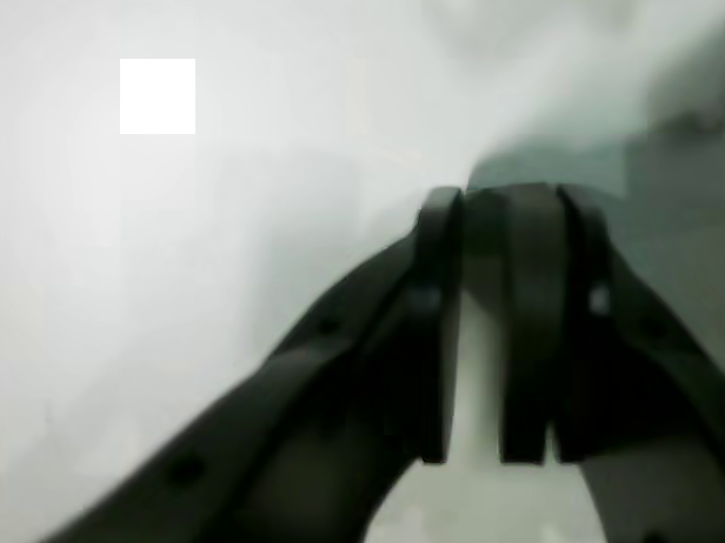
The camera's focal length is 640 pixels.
What distance is the spot at column 32, row 19 from the camera at? (in cm) Leave out the unit.
14.5
I'd like the distance from the camera to the spot at column 60, row 462. (in cm) Leave out the unit.
18.4
Measure the straight-line distance from the spot at column 60, row 462 to the spot at column 243, row 360. (in cm) Leave out the unit.
5.9
